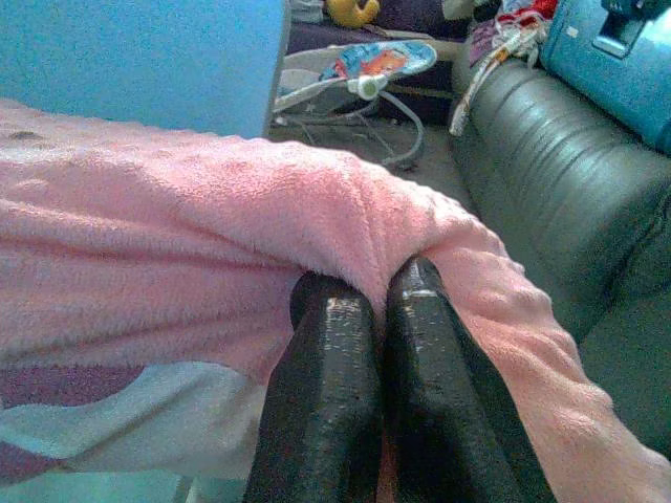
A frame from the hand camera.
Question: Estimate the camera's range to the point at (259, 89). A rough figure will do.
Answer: I'd say 332 mm.

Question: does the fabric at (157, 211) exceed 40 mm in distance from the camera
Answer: yes

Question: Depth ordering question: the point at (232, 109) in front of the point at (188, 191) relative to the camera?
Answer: no

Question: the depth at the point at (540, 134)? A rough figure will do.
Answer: Looks like 782 mm.

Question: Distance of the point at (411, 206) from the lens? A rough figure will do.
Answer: Roughly 108 mm from the viewpoint.

